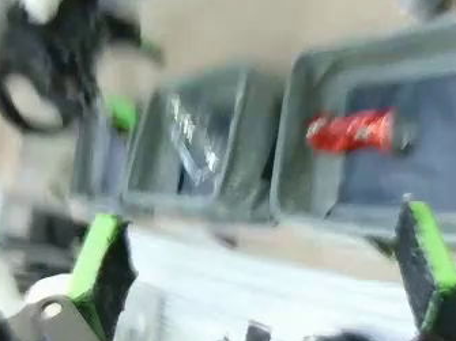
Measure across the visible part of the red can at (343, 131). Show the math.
True size ~ 12.8 cm
Edge pixels: (306, 133), (410, 130)
Size in the image = sqrt((410 - 306)**2 + (133 - 130)**2) = 104 px
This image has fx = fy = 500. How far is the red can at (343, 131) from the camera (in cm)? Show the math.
Depth = focal length * true size / size in the image = 500 * 12.8 / 104 = 61.5 cm
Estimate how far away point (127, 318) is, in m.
1.045
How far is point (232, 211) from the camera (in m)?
0.650
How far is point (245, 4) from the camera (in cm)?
89.6
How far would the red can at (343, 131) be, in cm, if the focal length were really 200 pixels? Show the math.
Depth = focal length * true size / size in the image = 200 * 12.8 / 104 = 24.6 cm
